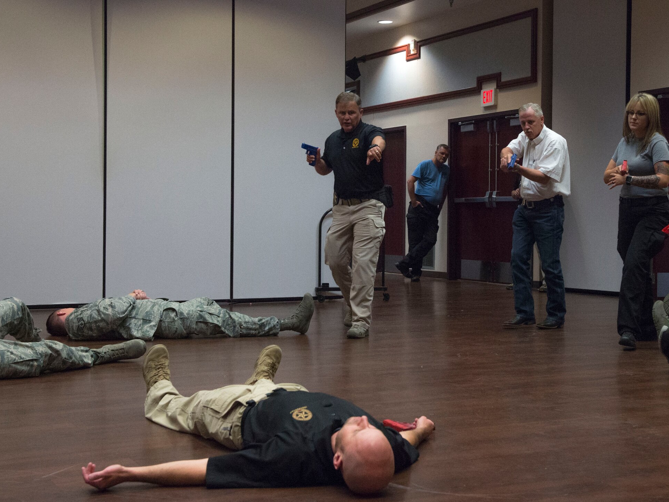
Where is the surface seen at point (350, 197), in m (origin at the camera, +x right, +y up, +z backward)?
(0.10, 0.35, -4.77)

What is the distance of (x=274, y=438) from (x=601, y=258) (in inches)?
252

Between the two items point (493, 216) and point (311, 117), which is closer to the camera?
point (311, 117)

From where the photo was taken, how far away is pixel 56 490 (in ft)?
6.22

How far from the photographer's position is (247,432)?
7.01 ft

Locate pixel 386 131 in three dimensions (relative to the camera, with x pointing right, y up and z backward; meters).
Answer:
(0.76, 1.75, -10.74)

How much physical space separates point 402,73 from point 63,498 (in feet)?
30.0

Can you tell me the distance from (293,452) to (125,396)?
1.29m

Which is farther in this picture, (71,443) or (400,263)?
(400,263)

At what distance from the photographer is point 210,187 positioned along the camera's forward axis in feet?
21.2

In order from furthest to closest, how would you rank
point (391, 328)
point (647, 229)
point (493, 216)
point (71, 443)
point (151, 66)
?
point (493, 216)
point (151, 66)
point (391, 328)
point (647, 229)
point (71, 443)

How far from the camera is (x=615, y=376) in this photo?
11.3 feet

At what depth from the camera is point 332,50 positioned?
6926mm

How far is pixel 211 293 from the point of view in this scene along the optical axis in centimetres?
652

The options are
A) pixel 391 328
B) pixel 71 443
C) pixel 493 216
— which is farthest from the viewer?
pixel 493 216

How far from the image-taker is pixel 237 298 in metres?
6.60

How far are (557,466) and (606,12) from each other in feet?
21.5

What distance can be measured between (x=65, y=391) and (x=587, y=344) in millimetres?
2973

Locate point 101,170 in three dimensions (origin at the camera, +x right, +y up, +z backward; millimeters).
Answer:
(-1946, 674, -6111)

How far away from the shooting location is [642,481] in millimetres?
1995

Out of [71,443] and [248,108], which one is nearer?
[71,443]

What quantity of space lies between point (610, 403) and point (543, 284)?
5462mm

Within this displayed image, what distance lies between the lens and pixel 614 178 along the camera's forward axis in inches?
165
